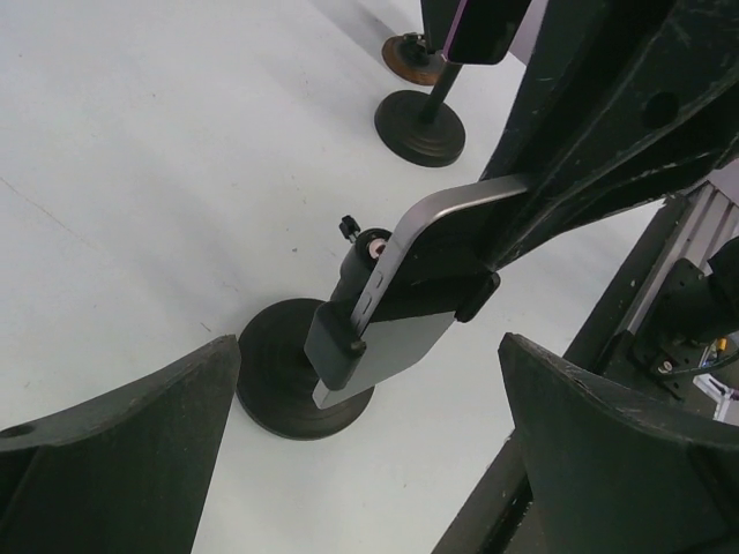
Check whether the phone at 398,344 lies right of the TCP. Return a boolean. true
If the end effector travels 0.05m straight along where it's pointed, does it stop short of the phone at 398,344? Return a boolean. false
